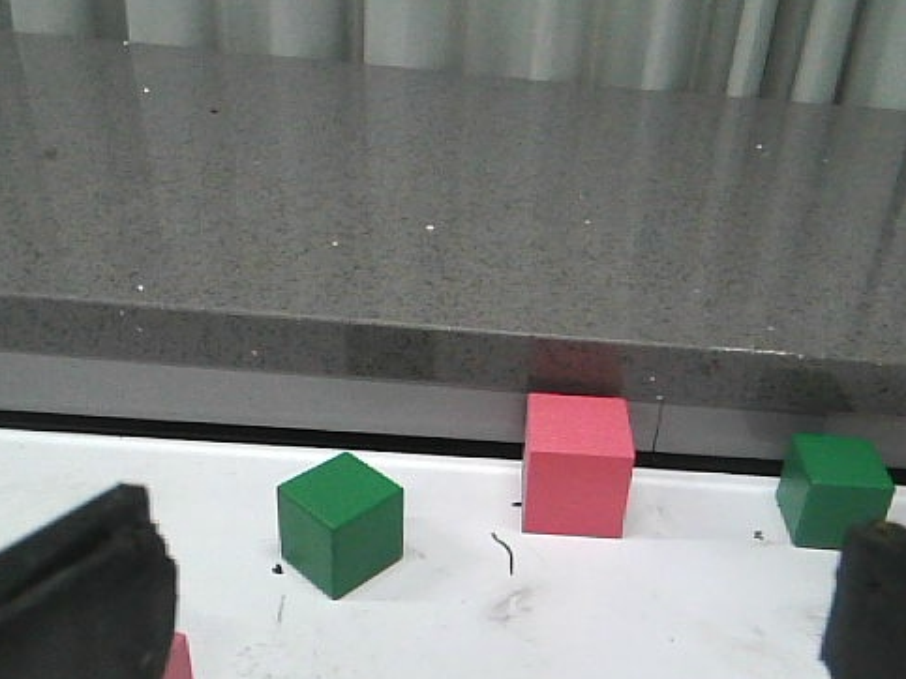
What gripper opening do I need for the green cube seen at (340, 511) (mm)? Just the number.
74
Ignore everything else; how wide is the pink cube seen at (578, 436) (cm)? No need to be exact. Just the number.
6
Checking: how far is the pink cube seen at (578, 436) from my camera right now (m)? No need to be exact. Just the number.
0.52
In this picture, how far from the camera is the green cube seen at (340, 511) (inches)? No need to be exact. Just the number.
18
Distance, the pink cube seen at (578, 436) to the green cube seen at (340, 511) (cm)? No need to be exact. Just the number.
14
